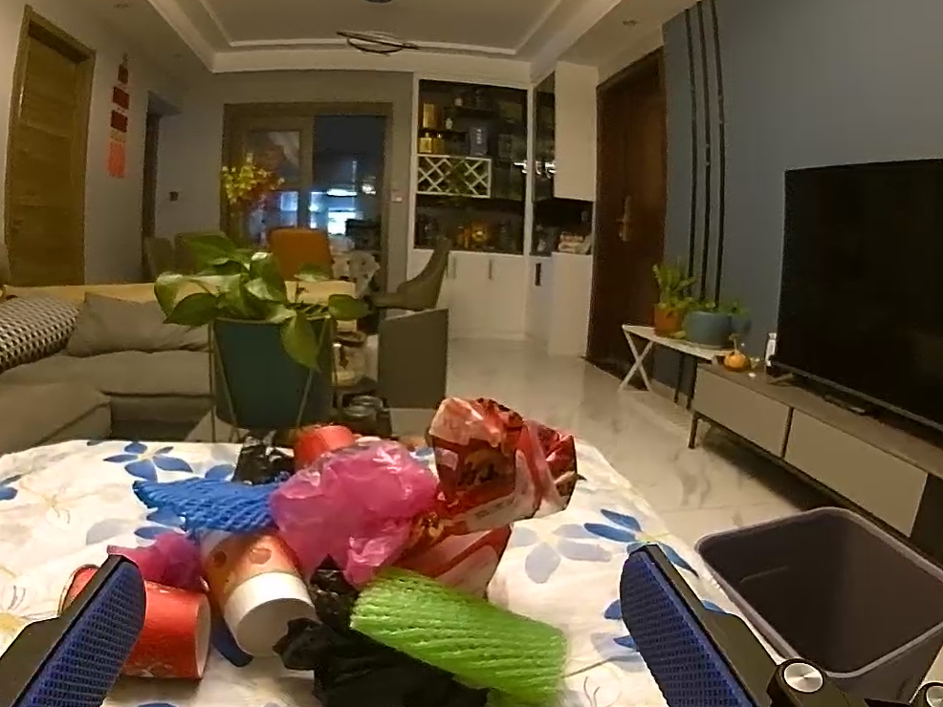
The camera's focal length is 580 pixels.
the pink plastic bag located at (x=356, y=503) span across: 9.7 cm
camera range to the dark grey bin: 46.4 cm
